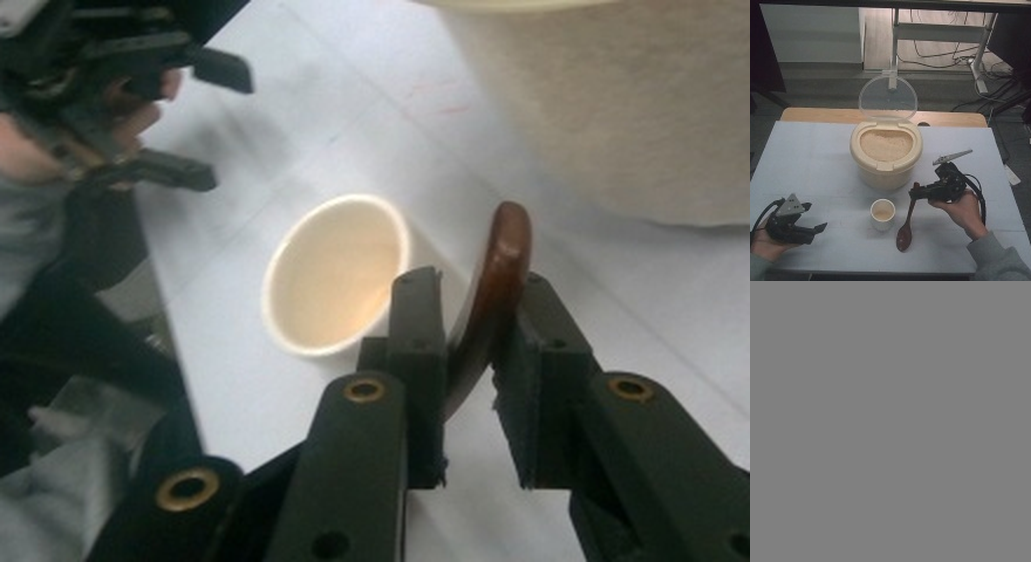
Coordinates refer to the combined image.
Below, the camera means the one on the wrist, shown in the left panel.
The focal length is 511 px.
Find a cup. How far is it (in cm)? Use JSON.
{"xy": [336, 275], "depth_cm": 21.3}
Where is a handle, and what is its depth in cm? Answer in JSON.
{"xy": [505, 263], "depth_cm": 8.6}
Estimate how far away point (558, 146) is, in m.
0.16
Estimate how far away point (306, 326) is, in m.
0.19
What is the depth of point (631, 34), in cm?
10.4
